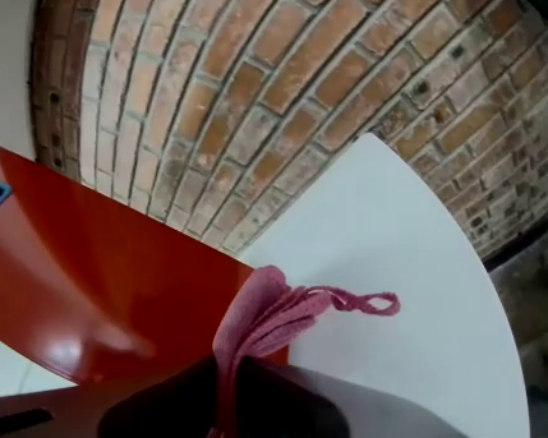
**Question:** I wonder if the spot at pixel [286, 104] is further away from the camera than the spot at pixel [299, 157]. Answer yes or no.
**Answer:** no

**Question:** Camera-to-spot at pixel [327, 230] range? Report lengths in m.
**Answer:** around 0.343 m

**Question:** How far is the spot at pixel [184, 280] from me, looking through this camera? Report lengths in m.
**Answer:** around 0.181 m

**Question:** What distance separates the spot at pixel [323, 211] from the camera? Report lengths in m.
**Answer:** around 0.369 m

